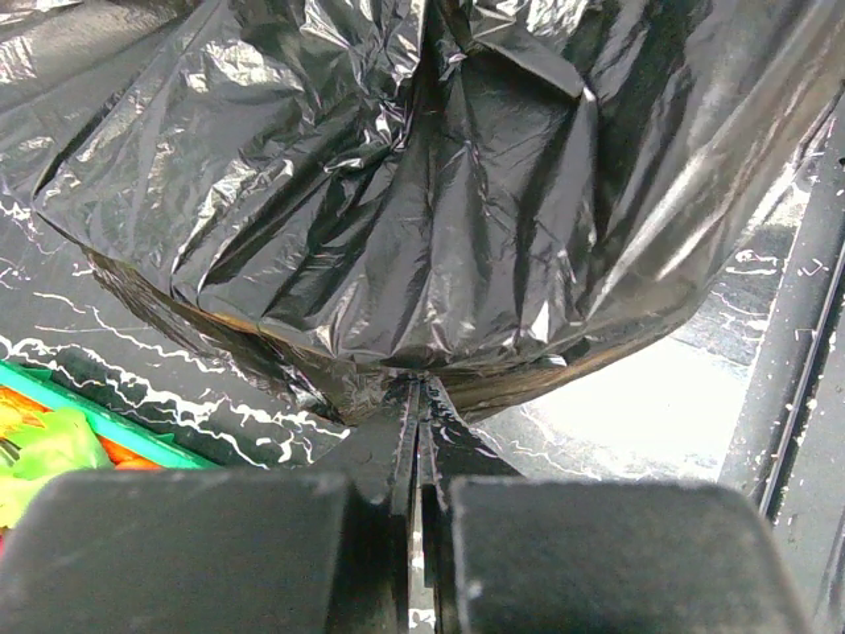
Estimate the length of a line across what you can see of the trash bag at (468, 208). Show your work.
Physical size ~ 15.8 cm
Edge pixels: (36, 208), (755, 208)
Apparent size = 755 - 36 = 719 px
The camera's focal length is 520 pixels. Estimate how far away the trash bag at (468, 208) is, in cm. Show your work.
Distance = focal length * physical size / apparent size = 520 * 15.8 / 719 = 11.4 cm
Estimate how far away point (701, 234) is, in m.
0.104
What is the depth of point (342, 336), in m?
0.104
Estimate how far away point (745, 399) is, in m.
0.374
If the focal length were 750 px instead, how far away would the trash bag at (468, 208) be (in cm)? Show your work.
Distance = focal length * physical size / apparent size = 750 * 15.8 / 719 = 16.5 cm
